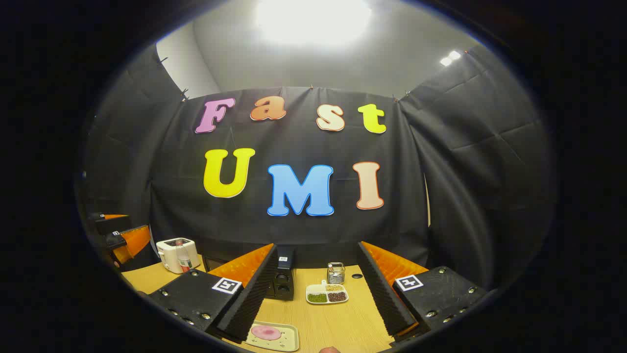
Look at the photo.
**Question:** what's the real distance pixel <317, 75> to pixel <342, 112>
Answer in centimetres. Round it. Use a full sentence.
**Answer:** distance from pixel <317, 75> to pixel <342, 112> is roughly 155cm

**Question:** please estimate depth for pixel <402, 245>
Answer in centimetres. Round it. Use a full sentence.
**Answer:** In this image, the depth of pixel <402, 245> is roughly 71cm.

**Question:** how much farther is pixel <317, 75> compared to pixel <209, 144>
Answer in centimetres. Round it. Use a full sentence.
**Answer:** Behind pixel <209, 144>, at a greater camera distance, sits pixel <317, 75>, by 103cm.

**Question:** Tell me the distance from the camera to pixel <342, 112>. Answer in centimetres. Round it. Use a full sentence.
**Answer:** The z-distance from the camera to pixel <342, 112> is 93cm.

**Question:** Looking at this photo, would you say pixel <287, 93> is nearer to the camera than pixel <304, 83>? (Y/N)
**Answer:** Y

**Question:** Is pixel <311, 296> out past 19cm from the camera? (Y/N)
**Answer:** Y

**Question:** What's the length of the vector from pixel <304, 83> to pixel <287, 93>, in centimetres? Round it. Use a full sentence.
**Answer:** Pixel <304, 83> and pixel <287, 93> sit about 142cm from each other.

